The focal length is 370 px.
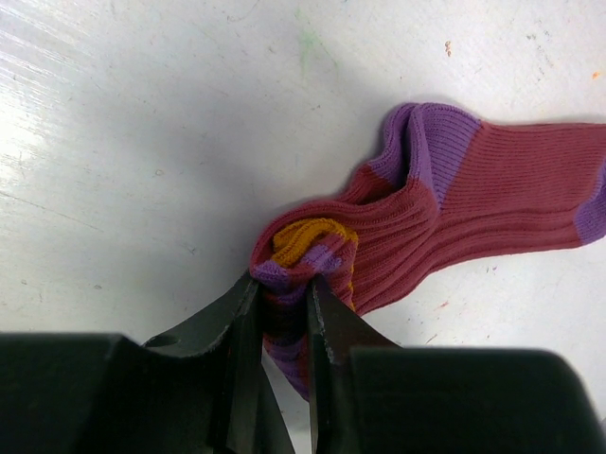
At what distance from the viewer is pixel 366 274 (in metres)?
0.173

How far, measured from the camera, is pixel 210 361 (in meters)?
0.042

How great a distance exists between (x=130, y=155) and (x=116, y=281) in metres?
0.048

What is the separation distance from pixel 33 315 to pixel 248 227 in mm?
82

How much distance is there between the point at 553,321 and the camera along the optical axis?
0.308m

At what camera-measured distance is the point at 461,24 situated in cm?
14.9

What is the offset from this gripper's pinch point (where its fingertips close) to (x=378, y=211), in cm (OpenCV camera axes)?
(3.8, -2.5, 0.5)

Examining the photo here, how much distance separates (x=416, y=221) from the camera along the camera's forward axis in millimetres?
164

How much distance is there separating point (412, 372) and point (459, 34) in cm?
16.0

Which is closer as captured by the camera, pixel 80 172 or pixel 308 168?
pixel 80 172

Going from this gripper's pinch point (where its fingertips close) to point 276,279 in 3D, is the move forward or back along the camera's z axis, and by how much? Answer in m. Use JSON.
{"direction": "back", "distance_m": 0.021}

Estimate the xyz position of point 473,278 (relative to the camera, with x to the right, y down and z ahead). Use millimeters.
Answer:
(109, 31, 232)

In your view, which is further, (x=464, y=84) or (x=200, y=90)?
(x=464, y=84)

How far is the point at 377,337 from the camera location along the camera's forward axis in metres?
0.081

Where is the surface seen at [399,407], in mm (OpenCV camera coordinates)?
(8, 15, 31)

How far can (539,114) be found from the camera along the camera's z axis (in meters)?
0.191

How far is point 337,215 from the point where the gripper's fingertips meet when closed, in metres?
0.031

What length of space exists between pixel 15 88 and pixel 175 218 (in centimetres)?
5.9

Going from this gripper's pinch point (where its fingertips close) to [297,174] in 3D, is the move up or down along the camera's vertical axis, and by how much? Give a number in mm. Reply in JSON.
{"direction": "up", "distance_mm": 40}

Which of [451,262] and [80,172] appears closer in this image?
[80,172]

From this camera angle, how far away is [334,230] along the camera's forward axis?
143mm

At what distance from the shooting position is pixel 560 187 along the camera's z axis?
0.206 metres

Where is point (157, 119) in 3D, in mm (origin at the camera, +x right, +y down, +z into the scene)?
(-46, -35, 119)

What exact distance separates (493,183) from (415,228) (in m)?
0.055

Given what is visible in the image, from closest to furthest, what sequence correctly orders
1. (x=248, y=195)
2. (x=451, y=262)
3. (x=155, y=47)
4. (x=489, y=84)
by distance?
(x=155, y=47)
(x=248, y=195)
(x=489, y=84)
(x=451, y=262)

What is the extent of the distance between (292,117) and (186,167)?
0.140ft

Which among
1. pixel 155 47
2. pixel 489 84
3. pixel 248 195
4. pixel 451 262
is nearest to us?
pixel 155 47
